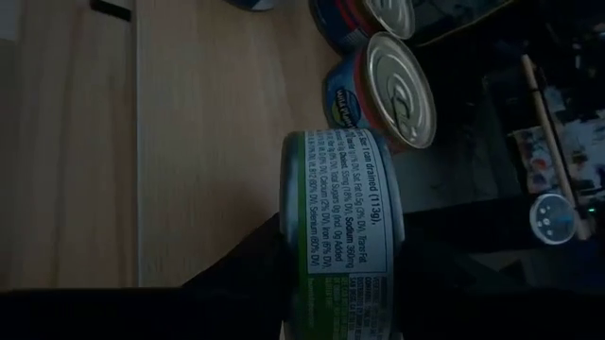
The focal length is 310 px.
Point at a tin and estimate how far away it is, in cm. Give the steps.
Position in the image: (341, 213)
Edge pixels: (285, 234), (404, 234)
Apparent size = 404 − 285 = 119 px
True size ≈ 3.1 cm
Distance from the camera = focal length × true size ÷ apparent size = 310 × 3.1 ÷ 119 = 8.1 cm
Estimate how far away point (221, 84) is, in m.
0.16
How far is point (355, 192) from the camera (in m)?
0.08
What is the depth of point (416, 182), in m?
1.96
